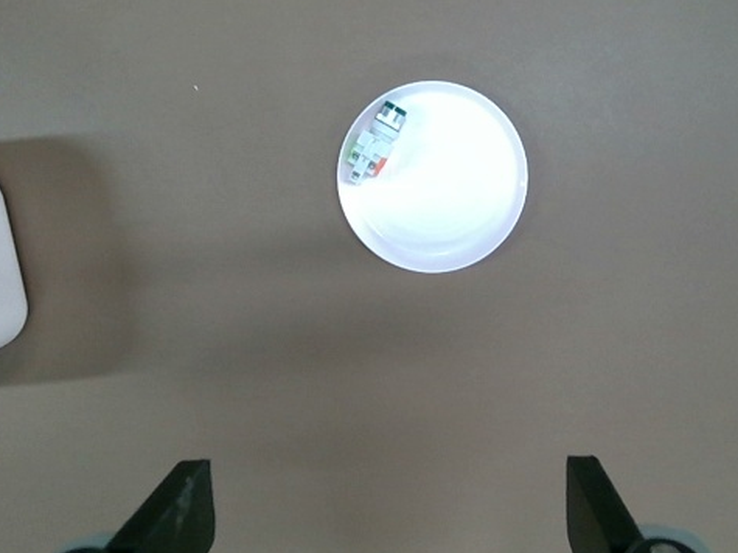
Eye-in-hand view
> fingers -> the pink plate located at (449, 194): lateral, vertical, depth, in centimeters? Round it. Spell it out.
Right: four centimetres, up: six centimetres, forward: forty-four centimetres
